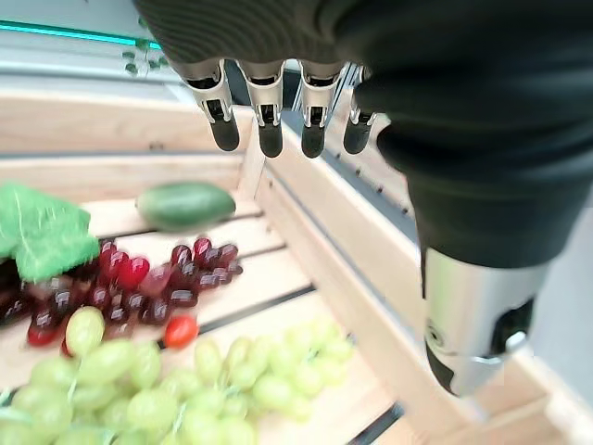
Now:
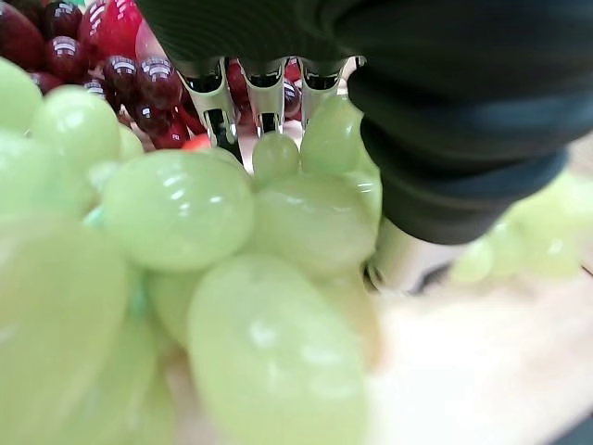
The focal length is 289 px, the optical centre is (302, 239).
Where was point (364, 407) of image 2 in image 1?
out of view
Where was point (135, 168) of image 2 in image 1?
[187, 391]
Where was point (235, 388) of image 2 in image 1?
out of view
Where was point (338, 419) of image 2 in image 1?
out of view
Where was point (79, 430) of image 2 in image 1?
out of view
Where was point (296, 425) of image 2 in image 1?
out of view
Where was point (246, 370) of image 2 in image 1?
out of view
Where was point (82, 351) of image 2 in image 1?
out of view
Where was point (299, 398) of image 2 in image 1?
out of view
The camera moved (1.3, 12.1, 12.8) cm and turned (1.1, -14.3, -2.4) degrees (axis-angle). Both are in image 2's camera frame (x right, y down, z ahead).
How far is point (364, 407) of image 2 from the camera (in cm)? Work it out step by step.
Same point in image 1: out of view, so can't triangulate
Depth by eye ≈ 6.8 cm
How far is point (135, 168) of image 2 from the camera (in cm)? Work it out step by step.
Same point in image 1: (187, 391)
Lens distortion: small
Without the rotation = (187, 391) rotated by (-1.1, 14.3, 2.4) degrees = (258, 385)
Parallax in y = 385 - 168 = 217 px
Pixels from centre = 385 - 239 = 146 px
Depth = (focal length · move down - pixels from centre · move ahead) / parallax = (289 · 12.1 - 146 · 12.8) / 217 = (3496.9 - 1868.8) / 217 = 1628.1 / 217 = 7.5 cm
